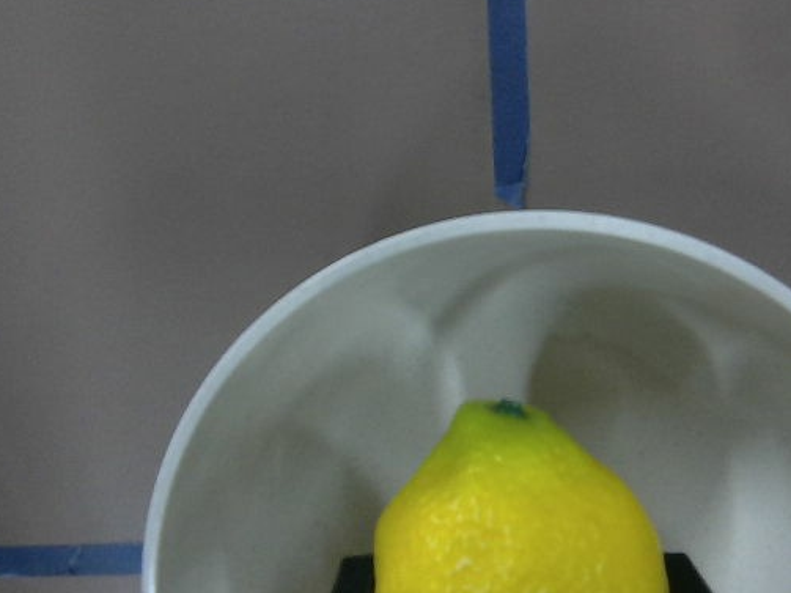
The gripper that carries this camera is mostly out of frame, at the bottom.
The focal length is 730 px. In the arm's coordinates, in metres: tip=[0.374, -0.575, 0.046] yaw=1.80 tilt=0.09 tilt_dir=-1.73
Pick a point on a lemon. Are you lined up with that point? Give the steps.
Lemon: at (524, 587)
Spot straight below the gripper: (513, 592)
Offset right in the picture: about 0.003 m
Offset up in the picture: about 0.016 m
Picture right, in the arm's axes = (cos(yaw), sin(yaw)) = (cos(1.80), sin(1.80)) = (-0.227, 0.974)
Picture up, in the arm's axes = (-sin(yaw), cos(yaw)) = (-0.974, -0.227)
Move = offset right * picture right + offset up * picture up = 0.003 * (-0.227, 0.974) + 0.016 * (-0.974, -0.227) = (-0.016, -0.001) m
Goal = tip + move = (0.374, -0.575) + (-0.016, -0.001) = (0.358, -0.576) m
Length of the move = sqrt((-0.016)^2 + (-0.001)^2) = 0.016 m
Lined up (within 0.02 m)? 0.016 < 0.02, so yes
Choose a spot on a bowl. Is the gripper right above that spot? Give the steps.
Bowl: at (772, 458)
Spot straight below the gripper: (513, 592)
Offset right in the picture: about 0.064 m
Offset up in the picture: about 0.023 m
Picture right, in the arm's axes = (cos(yaw), sin(yaw)) = (cos(1.80), sin(1.80)) = (-0.227, 0.974)
Picture up, in the arm's axes = (-sin(yaw), cos(yaw)) = (-0.974, -0.227)
Move = offset right * picture right + offset up * picture up = 0.064 * (-0.227, 0.974) + 0.023 * (-0.974, -0.227) = (-0.037, 0.057) m
Goal = tip + move = (0.374, -0.575) + (-0.037, 0.057) = (0.337, -0.518) m
Length of the move = sqrt((-0.037)^2 + 0.057^2) = 0.068 m
Lined up (within 0.02 m)? 0.068 >= 0.02, so no
